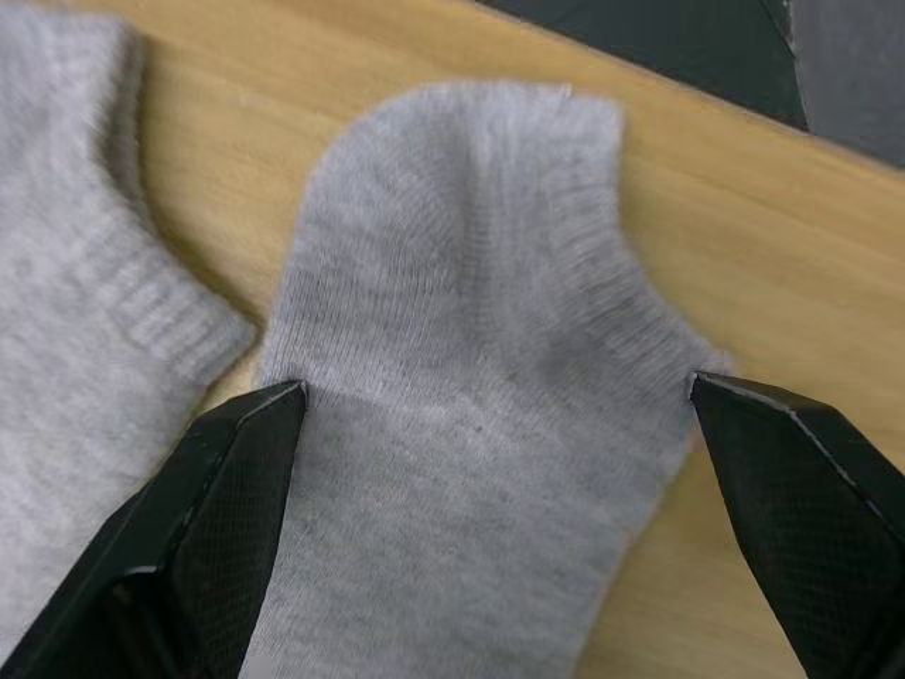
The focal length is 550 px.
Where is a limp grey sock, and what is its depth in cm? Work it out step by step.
Location: (473, 321)
Opposite edges: (260, 373), (683, 394)
Apparent size = √((683 − 260)² + (394 − 373)²) = 424 px
Real size ≈ 7.7 cm
Depth = focal length × real size ÷ apparent size = 550 × 7.7 ÷ 424 = 10.0 cm
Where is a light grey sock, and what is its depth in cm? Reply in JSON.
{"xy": [115, 340], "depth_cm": 9.5}
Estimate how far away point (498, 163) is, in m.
0.10
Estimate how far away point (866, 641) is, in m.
0.06
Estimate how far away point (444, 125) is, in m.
0.10
